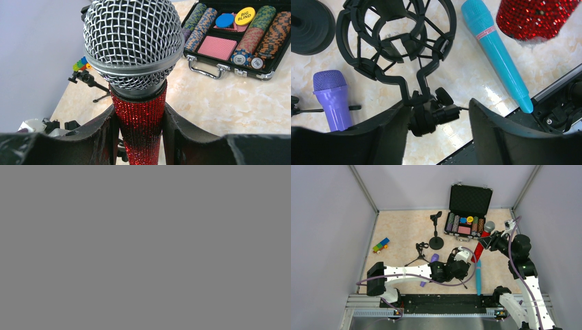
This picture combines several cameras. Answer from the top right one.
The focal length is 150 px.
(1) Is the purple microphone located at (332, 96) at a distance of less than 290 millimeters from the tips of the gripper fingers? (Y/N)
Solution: Y
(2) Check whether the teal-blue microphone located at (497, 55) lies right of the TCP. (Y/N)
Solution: Y
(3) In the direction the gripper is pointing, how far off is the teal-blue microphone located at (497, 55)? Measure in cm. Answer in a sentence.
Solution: Counting only the direction the gripper points, the teal-blue microphone located at (497, 55) is ahead of the jaw tips by 12.8 centimeters.
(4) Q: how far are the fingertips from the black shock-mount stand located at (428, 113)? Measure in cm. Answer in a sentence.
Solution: The black shock-mount stand located at (428, 113) sits 5.1 centimeters from the gripper's fingertips.
